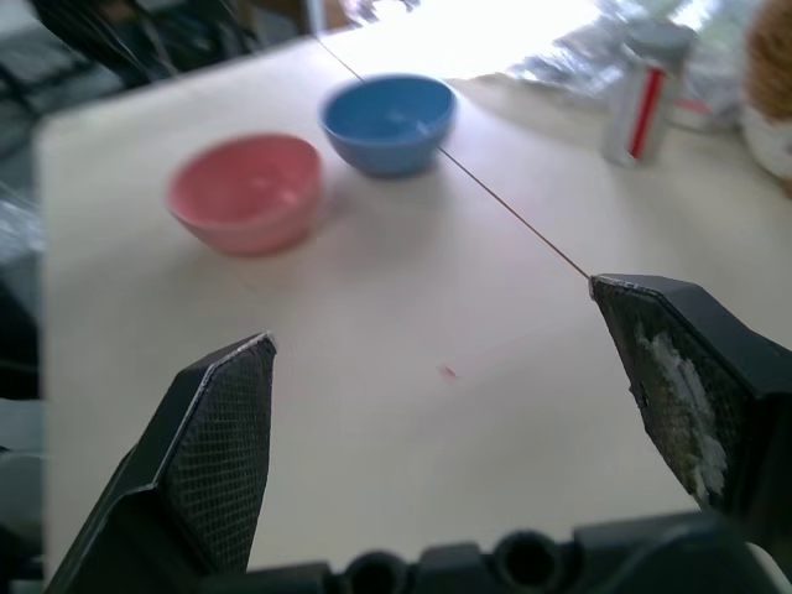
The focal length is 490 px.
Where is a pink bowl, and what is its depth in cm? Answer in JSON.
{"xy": [245, 197], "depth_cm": 44.7}
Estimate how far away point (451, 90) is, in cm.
46.6
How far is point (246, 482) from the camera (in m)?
0.08
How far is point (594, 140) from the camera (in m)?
0.49
